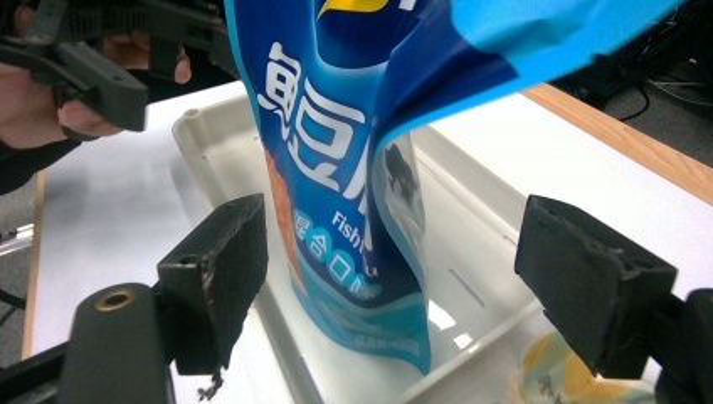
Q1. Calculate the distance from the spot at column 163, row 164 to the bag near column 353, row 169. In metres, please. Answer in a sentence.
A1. The segment joining the spot at column 163, row 164 and the bag near column 353, row 169 has a length of 0.305 m.

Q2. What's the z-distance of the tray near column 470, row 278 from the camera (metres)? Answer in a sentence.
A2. The estimated depth of the tray near column 470, row 278 from the camera is 0.259 m.

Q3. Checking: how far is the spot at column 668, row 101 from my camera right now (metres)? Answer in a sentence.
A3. The spot at column 668, row 101 appears at a camera distance of 1.526 m.

